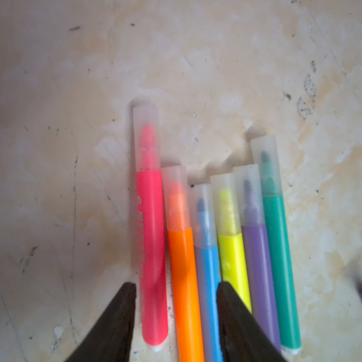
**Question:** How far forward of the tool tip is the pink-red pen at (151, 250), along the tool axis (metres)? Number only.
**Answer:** 0.025

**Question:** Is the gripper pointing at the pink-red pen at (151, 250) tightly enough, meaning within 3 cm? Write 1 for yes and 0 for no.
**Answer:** 1

